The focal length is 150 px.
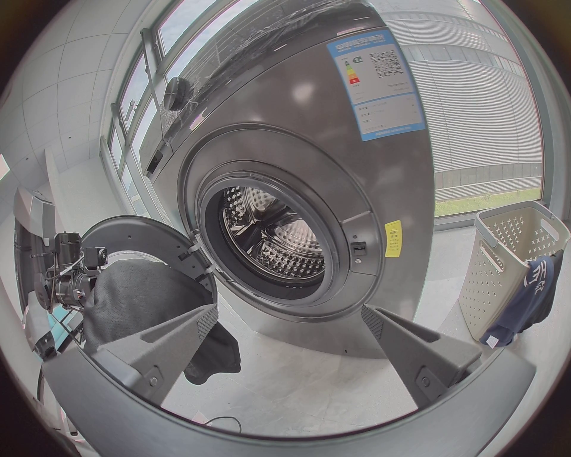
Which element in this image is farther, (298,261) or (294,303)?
(298,261)

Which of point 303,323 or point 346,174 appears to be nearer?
point 346,174

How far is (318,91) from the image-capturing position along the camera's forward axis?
0.121m

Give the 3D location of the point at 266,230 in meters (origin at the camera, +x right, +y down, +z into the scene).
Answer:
(-0.088, 0.013, 0.675)

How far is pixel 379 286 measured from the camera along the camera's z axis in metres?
0.211

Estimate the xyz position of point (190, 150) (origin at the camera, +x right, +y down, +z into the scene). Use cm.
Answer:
(-16.7, -13.6, 22.6)

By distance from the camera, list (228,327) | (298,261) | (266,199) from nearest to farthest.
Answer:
1. (298,261)
2. (266,199)
3. (228,327)

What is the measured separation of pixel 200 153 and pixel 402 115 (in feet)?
0.932

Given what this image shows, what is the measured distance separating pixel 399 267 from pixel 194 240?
461 millimetres

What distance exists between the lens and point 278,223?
624 mm

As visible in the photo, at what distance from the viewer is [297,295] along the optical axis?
35.1 cm

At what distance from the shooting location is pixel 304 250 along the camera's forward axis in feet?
1.819

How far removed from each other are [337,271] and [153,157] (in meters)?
0.459

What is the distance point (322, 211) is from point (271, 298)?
0.921ft

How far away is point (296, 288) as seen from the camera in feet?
1.251

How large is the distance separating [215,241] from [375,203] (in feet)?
1.190

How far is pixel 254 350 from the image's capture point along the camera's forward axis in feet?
1.761

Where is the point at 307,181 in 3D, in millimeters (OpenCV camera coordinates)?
(27, -58, 186)

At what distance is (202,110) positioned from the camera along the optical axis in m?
0.174

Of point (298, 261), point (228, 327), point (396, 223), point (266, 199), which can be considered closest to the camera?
point (396, 223)

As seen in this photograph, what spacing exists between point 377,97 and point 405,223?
13.7 centimetres

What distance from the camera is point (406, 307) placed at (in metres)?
0.208

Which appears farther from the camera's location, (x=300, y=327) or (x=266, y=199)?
(x=266, y=199)
